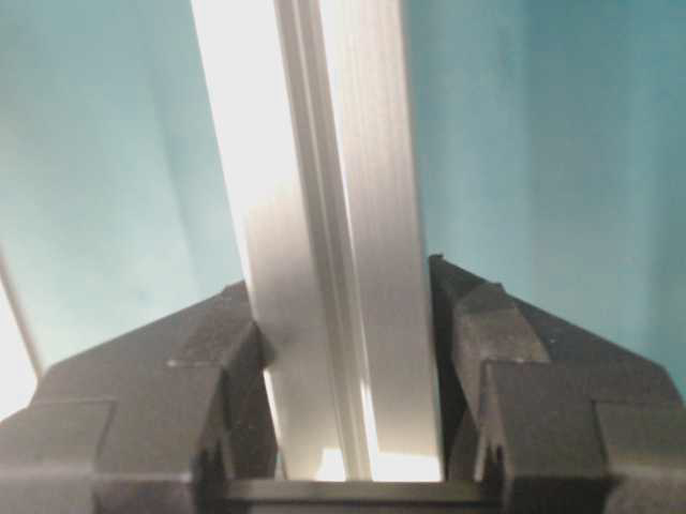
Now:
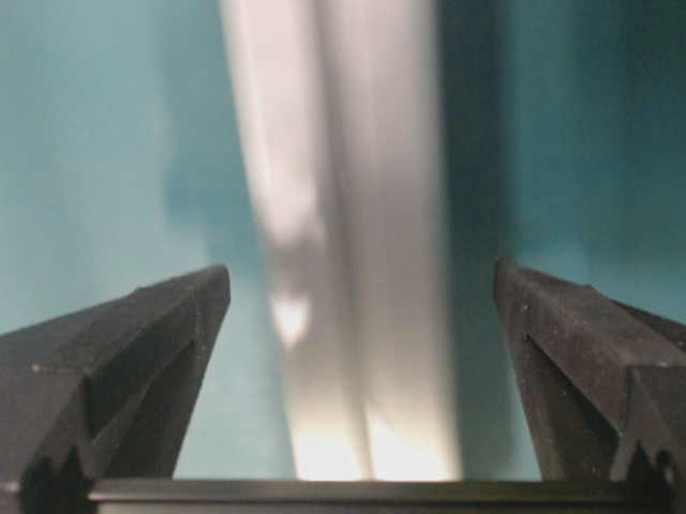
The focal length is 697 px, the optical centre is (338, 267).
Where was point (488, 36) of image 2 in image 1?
out of view
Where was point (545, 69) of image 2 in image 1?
out of view
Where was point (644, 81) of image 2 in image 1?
out of view
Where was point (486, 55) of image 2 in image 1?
out of view
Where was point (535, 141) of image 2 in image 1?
out of view
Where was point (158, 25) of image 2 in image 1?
out of view
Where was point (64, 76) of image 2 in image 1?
out of view
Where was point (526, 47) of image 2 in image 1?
out of view
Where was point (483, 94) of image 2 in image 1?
out of view
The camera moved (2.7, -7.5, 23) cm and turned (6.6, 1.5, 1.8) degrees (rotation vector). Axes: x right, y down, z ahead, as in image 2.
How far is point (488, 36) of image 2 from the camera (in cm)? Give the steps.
Match in image 1: out of view, so can't triangulate
Depth by eye ≈ 16.1 cm
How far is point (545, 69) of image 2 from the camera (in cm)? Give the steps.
Match in image 1: out of view, so can't triangulate
Depth by eye ≈ 16.3 cm
